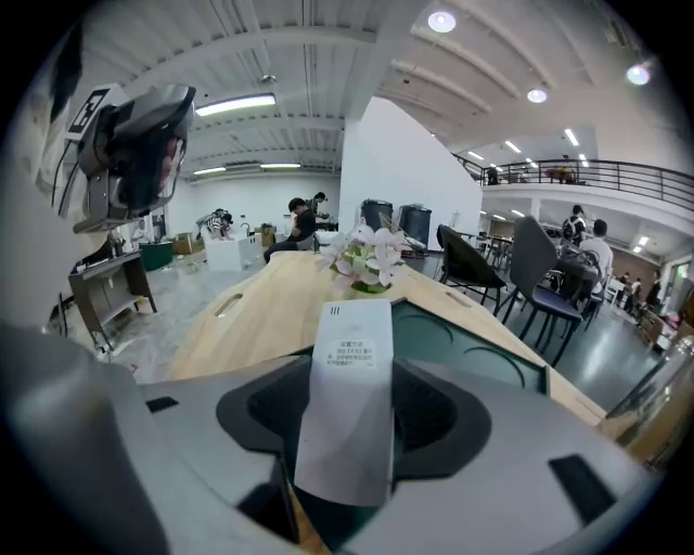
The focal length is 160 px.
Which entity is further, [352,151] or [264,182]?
[264,182]

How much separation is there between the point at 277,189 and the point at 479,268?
5.882 metres

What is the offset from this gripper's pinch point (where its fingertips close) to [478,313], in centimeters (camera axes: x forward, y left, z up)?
(29.1, -37.9, -5.1)

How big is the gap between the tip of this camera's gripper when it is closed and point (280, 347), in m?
0.182

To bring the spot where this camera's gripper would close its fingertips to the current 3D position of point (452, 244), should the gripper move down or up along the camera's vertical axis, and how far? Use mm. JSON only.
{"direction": "up", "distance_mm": 244}

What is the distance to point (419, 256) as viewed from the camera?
3.122m

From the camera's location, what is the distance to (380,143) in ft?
8.087

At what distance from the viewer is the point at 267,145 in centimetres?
316.1

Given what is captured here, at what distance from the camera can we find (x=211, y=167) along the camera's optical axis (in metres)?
3.511

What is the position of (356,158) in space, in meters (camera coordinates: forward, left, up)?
(2.439, -0.107, 2.039)

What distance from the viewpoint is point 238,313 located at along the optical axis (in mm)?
312

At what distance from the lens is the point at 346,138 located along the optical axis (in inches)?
88.35

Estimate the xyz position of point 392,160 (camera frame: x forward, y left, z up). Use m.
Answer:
(2.647, -0.789, 2.200)

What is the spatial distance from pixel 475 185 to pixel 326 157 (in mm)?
4072

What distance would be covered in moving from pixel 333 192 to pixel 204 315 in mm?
5741

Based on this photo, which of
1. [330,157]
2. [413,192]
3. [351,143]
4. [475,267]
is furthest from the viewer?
[330,157]

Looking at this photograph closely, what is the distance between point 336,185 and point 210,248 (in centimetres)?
431.3

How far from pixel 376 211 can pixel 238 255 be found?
246.2 cm

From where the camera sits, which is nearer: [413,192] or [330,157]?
[413,192]

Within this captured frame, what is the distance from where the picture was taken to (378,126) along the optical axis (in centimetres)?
235.4

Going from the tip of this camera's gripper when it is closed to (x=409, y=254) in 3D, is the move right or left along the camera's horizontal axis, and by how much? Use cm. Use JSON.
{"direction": "right", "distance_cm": 116.3}

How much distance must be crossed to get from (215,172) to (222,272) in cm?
437.8

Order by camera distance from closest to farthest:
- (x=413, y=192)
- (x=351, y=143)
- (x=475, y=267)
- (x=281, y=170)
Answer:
(x=475, y=267)
(x=351, y=143)
(x=413, y=192)
(x=281, y=170)

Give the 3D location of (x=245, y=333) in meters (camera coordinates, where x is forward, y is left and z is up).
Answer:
(0.261, 0.190, -0.101)

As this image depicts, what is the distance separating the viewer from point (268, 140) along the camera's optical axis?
2886 mm

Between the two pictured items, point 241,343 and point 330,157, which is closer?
point 241,343

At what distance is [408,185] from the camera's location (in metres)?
2.914
